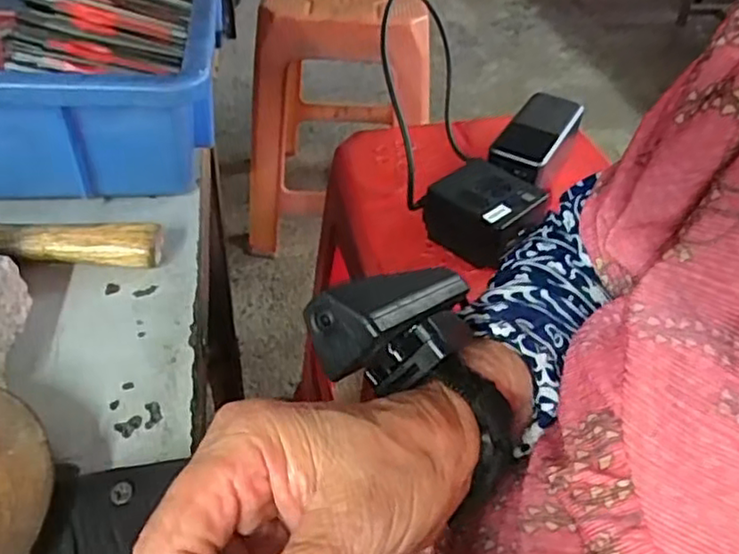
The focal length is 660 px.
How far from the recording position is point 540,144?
0.61 meters

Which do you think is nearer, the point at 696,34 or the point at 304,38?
the point at 304,38

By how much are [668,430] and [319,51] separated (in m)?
1.03

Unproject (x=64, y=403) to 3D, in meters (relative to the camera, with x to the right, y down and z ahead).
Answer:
(-0.123, 0.051, 0.269)

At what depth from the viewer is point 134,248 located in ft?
1.05

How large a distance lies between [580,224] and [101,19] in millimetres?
337

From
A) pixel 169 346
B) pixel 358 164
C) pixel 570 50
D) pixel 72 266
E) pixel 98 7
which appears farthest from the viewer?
pixel 570 50

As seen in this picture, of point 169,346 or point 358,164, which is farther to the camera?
point 358,164

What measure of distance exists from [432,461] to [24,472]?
0.14 metres

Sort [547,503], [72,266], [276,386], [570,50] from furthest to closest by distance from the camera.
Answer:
[570,50] → [276,386] → [72,266] → [547,503]

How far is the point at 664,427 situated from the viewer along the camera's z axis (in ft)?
0.68

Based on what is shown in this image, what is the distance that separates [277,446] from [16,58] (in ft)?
1.10

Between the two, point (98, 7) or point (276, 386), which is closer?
point (98, 7)

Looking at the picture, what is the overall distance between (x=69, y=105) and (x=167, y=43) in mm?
157

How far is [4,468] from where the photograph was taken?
233 millimetres

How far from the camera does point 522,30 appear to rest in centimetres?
235.9

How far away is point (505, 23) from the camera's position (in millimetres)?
2424

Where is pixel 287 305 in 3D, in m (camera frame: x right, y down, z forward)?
(-0.155, 0.054, 1.250)

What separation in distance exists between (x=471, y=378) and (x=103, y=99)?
215 millimetres

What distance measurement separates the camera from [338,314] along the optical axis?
23.9 centimetres

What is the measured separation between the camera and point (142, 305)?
0.31m

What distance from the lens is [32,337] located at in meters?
0.29

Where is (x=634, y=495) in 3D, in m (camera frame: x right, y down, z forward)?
(0.082, 0.067, 0.205)
